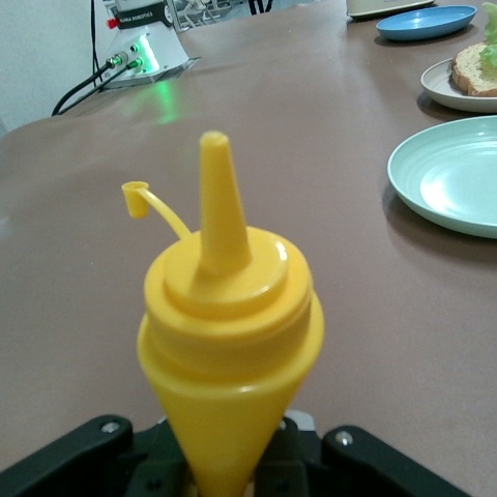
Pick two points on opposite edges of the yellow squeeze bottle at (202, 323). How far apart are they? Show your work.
True span ≈ 4.5 cm
Edge pixels: (138, 353), (310, 275)
Apparent span = √((310 - 138)² + (353 - 275)²) = 189 px
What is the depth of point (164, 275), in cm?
9.1
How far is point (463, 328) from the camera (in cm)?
25.3
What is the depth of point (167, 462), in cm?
9.7
